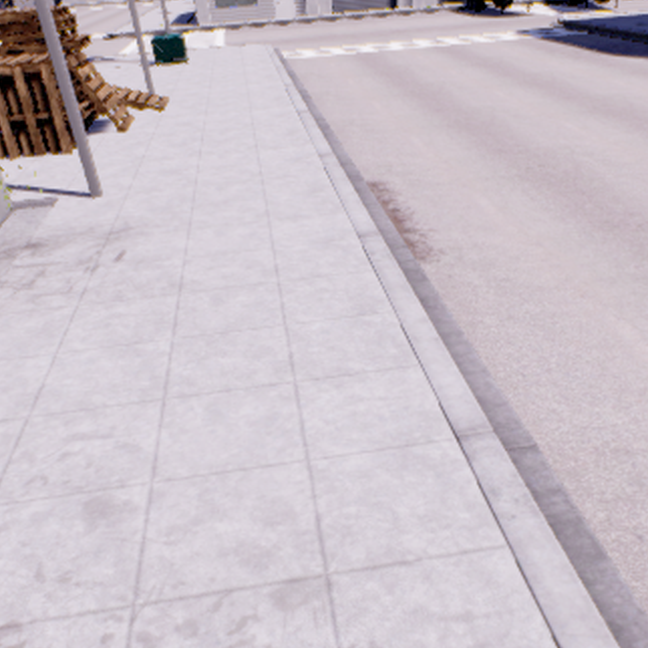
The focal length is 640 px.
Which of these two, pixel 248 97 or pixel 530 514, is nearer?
pixel 530 514

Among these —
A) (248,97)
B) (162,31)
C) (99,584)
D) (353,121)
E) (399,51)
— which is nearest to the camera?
(99,584)

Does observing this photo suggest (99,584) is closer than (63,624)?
No

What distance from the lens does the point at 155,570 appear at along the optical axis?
165 inches

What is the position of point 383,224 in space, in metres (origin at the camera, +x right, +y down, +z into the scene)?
(0.98, -1.49, 10.77)

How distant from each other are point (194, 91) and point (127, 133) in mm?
6369

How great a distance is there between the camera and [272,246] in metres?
9.68

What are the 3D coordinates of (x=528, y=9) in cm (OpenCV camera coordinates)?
(1344, -1985, 4573)

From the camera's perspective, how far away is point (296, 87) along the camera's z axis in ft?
79.2

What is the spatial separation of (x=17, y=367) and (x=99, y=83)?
13.5 m

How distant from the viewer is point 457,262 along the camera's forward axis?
9.30 meters

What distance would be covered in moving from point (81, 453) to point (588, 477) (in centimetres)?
426

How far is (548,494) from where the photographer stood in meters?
4.80

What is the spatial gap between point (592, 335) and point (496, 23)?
127 feet

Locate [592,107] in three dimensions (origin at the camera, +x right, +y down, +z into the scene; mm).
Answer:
(7131, -5496, 17978)

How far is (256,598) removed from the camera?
3.90 m

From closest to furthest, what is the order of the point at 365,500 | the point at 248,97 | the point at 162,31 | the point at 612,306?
1. the point at 365,500
2. the point at 612,306
3. the point at 248,97
4. the point at 162,31

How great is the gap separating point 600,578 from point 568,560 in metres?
0.32

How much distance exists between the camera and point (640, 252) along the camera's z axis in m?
9.11

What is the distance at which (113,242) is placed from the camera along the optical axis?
34.0ft

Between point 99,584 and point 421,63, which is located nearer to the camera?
point 99,584

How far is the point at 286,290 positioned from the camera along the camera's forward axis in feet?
27.0

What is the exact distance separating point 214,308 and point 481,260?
3864 mm
